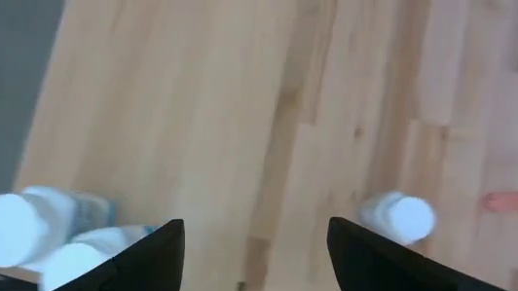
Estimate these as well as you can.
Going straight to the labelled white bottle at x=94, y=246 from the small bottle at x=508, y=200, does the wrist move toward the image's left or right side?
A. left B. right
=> A.
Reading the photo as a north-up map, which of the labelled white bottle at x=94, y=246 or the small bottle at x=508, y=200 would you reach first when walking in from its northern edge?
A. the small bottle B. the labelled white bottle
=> A.
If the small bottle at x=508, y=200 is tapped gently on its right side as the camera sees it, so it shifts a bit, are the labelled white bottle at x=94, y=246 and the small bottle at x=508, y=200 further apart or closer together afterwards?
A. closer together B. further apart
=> A.
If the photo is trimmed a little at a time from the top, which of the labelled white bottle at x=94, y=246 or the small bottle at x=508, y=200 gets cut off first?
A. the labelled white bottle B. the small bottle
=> B.
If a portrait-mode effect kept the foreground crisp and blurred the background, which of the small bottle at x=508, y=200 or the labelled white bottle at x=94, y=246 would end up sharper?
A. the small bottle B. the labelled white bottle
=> B.
